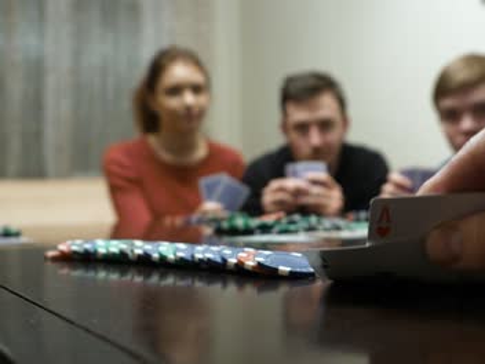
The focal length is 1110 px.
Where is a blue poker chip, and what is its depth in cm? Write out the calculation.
Pixel: (285, 264)
Edge pixels: (255, 257), (314, 270)
Size in pixels = sqrt((314 - 255)^2 + (270 - 257)^2) = 60 px
True size ≈ 3.7 cm
Distance = focal length * true size / size in pixels = 1110 * 3.7 / 60 = 68.5 cm
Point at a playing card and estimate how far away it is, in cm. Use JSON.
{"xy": [430, 213], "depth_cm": 60.9}
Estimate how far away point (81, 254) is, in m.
0.760
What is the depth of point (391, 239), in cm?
61.6
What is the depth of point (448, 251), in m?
0.608
